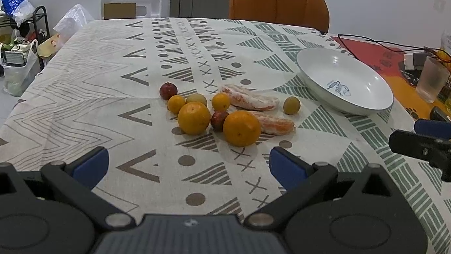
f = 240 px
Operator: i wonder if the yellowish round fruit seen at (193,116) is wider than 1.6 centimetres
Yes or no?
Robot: Yes.
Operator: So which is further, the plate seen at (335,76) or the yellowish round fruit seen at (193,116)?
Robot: The plate is more distant.
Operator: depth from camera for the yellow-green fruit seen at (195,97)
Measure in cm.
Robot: Somewhere near 31.8 centimetres.
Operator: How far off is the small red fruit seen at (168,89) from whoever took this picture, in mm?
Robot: It's about 339 millimetres away.
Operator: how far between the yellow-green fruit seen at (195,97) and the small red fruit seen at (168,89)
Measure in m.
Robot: Looks like 0.044 metres.
